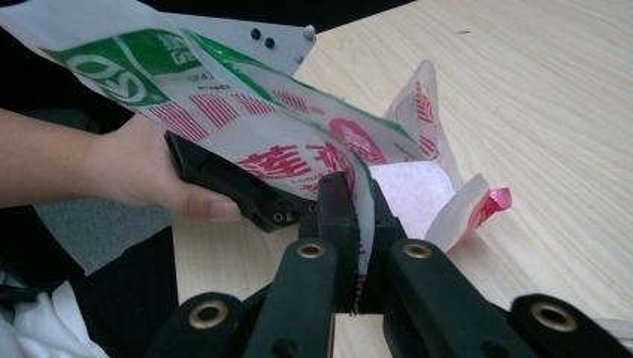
### need distance the surface at 118,275 to the surface at 147,184
In centimetres, please. Digits only.
18.6

### Compute the depth of the surface at 212,206 in camera coordinates. In centimetres, please. Digits only.
18.7

### How far off is the surface at 520,36 from the surface at 29,305? In centimetres, please. Digits only.
57.3

### whats closer to the camera the surface at 147,184 or the surface at 520,36
surface at 147,184

### Guess how far the surface at 120,215 is from the lens. In centimetres, please. Digits only.
110.7

